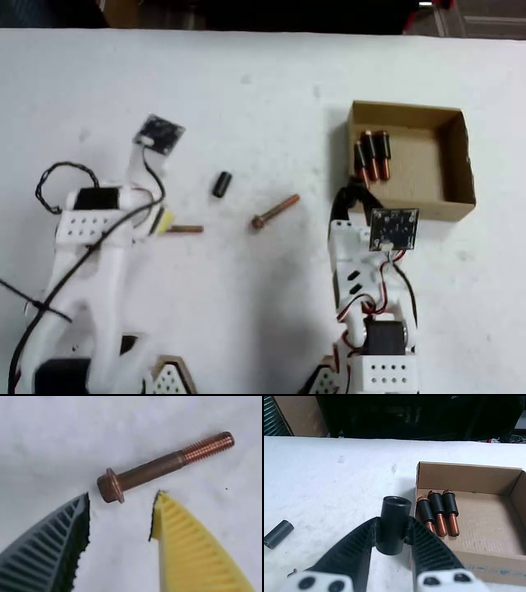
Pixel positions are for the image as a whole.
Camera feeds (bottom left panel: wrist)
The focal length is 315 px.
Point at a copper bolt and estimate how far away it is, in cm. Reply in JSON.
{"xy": [165, 467], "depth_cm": 16.5}
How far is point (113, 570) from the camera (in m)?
0.186
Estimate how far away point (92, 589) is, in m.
0.190
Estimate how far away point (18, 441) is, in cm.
18.3
